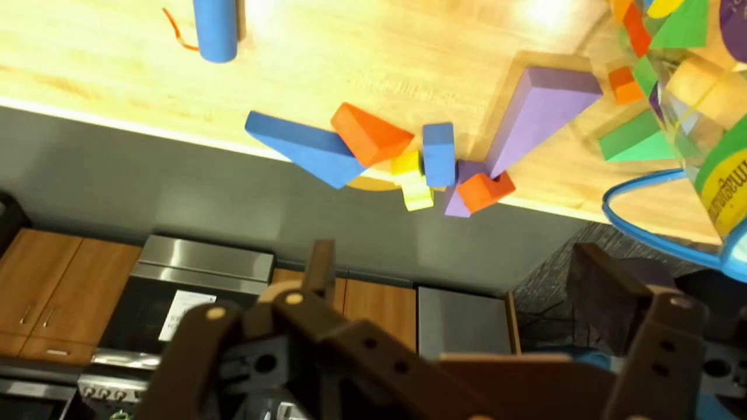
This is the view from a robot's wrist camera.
**Give your best guess for how wide the long flat blue triangular wedge is. Answer in centimetres. A rough figure will do. Digits only.**
5

**Measure the long flat blue triangular wedge for me, longest side. Answer in centimetres. A rough figure will do. Digits only.**
15

**In this picture, how far from the camera is the long flat blue triangular wedge? Answer in centimetres. A rough figure will do. Digits only.**
51

**What's the distance to the stubby yellow block from the camera position? Answer in centimetres. A rough figure will do. Digits only.**
56

